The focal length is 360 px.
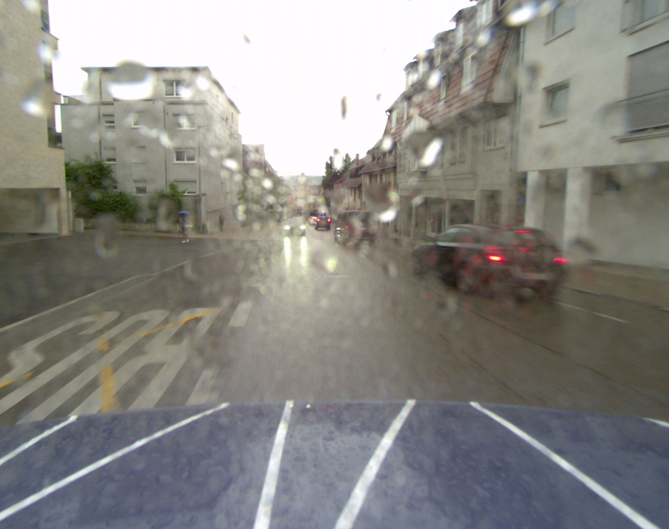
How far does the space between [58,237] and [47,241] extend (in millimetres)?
2020

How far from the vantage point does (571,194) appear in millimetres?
12060

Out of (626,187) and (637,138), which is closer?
(637,138)

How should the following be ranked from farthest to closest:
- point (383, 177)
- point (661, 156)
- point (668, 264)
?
1. point (383, 177)
2. point (668, 264)
3. point (661, 156)

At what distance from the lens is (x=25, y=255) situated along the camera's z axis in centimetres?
1213

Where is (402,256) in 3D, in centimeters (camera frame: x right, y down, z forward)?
(268, -41, 1559)

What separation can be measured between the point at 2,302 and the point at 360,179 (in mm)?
47731

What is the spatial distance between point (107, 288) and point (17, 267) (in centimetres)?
537

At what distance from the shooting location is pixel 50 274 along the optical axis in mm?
9504

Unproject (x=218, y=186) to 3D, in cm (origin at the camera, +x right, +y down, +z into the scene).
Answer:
(-1085, -714, 3140)

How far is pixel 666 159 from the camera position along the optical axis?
9.26 meters

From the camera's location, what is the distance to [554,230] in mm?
15148

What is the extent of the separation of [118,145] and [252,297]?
25732 millimetres

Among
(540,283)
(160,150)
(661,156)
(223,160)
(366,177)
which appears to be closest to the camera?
(540,283)

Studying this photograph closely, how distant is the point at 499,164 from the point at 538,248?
9566 mm

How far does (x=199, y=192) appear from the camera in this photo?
28350mm

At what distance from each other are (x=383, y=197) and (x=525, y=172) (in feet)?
81.3

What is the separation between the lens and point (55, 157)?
54.6 ft

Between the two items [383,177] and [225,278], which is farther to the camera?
[383,177]

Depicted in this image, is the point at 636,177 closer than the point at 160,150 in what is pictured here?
Yes

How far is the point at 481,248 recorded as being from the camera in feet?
24.3

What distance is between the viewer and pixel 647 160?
9658mm

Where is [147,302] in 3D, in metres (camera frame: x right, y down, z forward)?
(-3.95, 0.78, 7.22)
